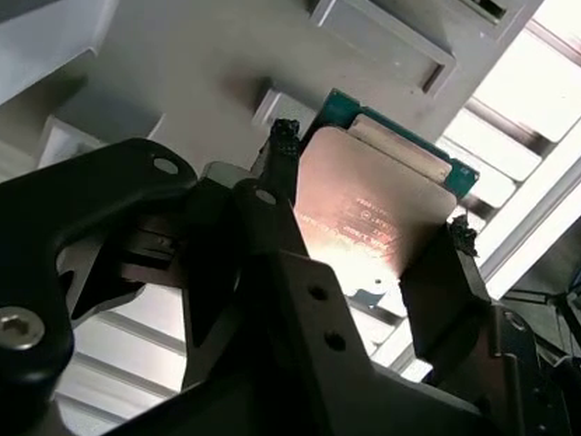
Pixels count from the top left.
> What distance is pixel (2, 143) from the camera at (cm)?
26.3 centimetres
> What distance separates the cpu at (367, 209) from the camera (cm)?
14.5 centimetres
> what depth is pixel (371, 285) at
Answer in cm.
15.6 centimetres
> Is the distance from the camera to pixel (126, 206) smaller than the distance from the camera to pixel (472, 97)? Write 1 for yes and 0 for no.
1
